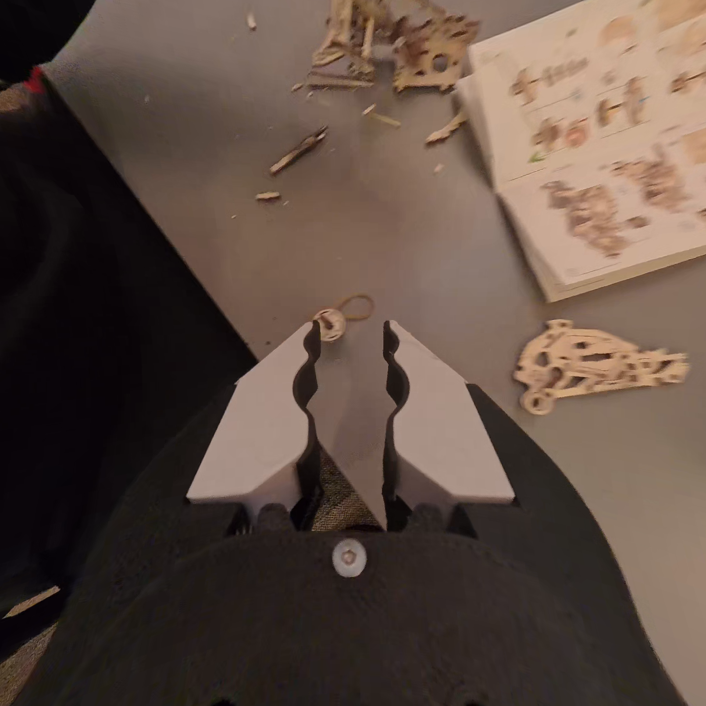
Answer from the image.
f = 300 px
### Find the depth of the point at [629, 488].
6.9 in or so.

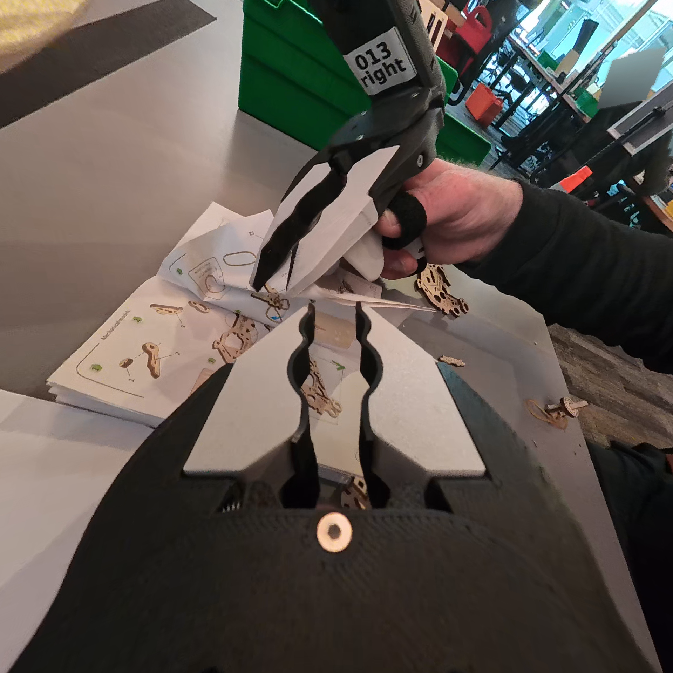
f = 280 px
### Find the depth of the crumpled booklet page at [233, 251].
8.0 in or so.

